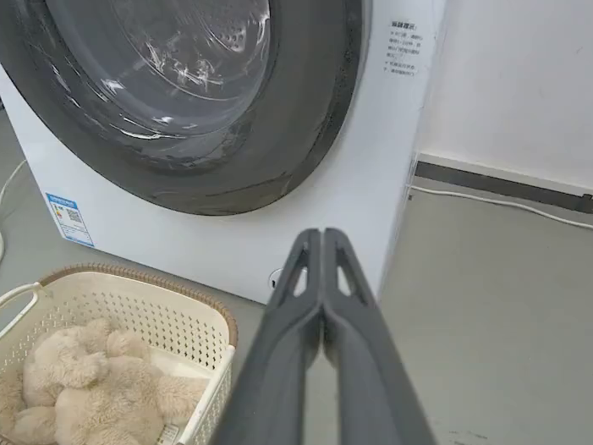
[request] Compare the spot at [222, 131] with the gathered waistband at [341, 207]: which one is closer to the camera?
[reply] I'd need a view that shows the gathered waistband, and this one doesn't.
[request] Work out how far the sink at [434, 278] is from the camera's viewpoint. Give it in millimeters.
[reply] I'd need a view that shows the sink, and this one doesn't.
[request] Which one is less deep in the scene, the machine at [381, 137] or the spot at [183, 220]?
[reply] The machine at [381, 137].
